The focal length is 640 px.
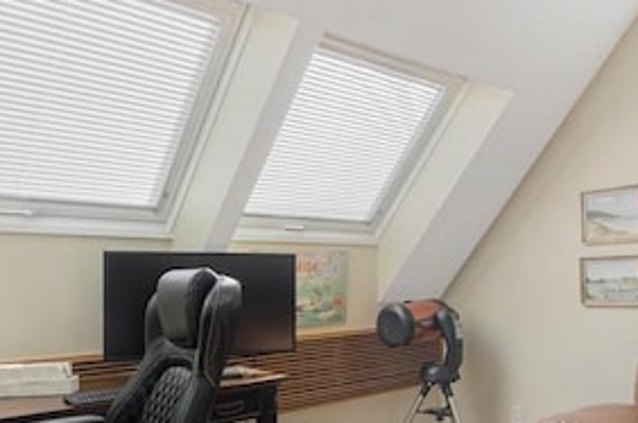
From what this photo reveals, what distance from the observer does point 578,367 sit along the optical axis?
10.9 ft

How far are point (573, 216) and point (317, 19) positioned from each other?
1.81 m

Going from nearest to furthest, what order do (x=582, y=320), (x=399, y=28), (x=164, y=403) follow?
(x=164, y=403) → (x=399, y=28) → (x=582, y=320)

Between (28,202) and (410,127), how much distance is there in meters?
1.88

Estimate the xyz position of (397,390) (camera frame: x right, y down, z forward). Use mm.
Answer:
(510, 1154, 3967)

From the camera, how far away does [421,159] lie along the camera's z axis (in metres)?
3.79

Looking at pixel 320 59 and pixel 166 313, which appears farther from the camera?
pixel 320 59

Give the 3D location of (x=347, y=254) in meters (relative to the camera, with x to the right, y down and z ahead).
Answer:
(0.19, 0.27, 3.89)

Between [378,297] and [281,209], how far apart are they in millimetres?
877

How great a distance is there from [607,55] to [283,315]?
220 cm

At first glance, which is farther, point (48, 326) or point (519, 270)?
point (519, 270)

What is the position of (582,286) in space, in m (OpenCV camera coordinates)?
(1.49, 0.42, 3.34)

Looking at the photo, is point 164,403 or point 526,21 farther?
point 526,21

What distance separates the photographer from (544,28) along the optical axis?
3008 millimetres

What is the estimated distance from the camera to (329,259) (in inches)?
149

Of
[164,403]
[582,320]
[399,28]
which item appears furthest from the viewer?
[582,320]

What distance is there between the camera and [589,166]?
3.38 meters

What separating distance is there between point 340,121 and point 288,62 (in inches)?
29.8

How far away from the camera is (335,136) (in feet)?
11.4

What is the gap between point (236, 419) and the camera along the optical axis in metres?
2.72

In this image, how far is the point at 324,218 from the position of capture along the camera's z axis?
3805 mm

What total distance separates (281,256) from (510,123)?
140 centimetres

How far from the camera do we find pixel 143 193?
3269 mm
